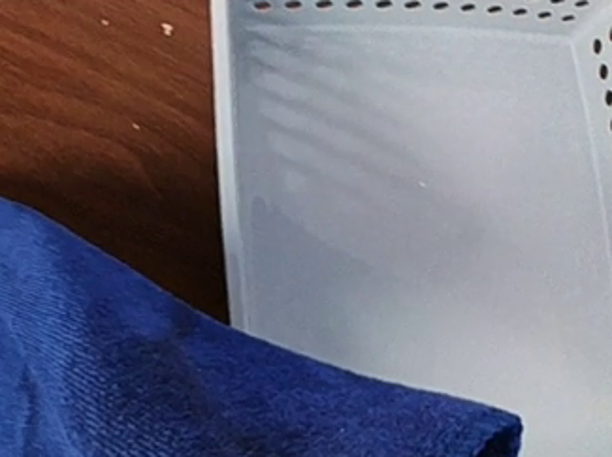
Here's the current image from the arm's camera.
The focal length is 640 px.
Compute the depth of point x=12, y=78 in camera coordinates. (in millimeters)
approx. 292 mm
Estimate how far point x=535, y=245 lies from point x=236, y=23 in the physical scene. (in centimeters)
approx. 18.2 cm
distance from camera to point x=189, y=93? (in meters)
approx. 0.302 m
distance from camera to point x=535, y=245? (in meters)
approx. 0.312 m
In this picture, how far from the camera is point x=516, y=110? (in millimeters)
approx. 323 mm
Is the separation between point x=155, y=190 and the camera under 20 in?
yes
